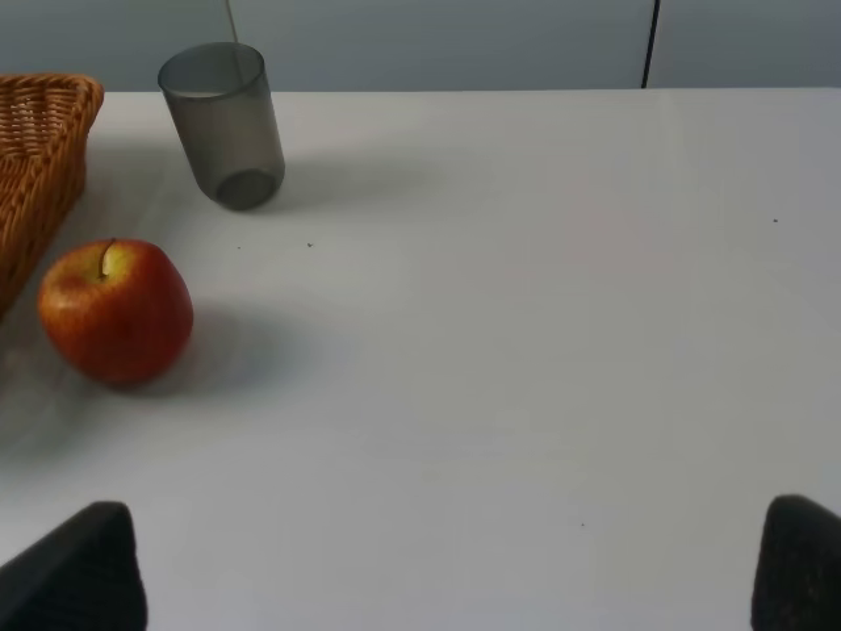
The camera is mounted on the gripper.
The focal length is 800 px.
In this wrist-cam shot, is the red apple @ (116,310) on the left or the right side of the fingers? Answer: left
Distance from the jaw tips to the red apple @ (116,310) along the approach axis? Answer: about 0.299 m
